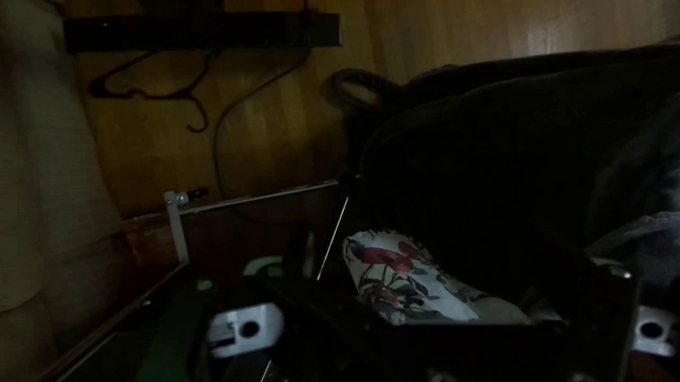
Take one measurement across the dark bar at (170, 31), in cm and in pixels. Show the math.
Real span ≈ 67.1 cm
Endpoints: (64, 35), (340, 27)
Span in pixels = √((340 - 64)² + (35 - 27)²) = 276 px
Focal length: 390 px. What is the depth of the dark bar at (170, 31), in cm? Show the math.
Distance = focal length · real span / span in pixels = 390 · 67.1 / 276 = 94.8 cm
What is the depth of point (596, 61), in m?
0.433
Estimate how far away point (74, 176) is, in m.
0.872
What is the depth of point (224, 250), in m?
1.061
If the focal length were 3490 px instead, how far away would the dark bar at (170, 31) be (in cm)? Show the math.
Distance = focal length · real span / span in pixels = 3490 · 67.1 / 276 = 848.5 cm
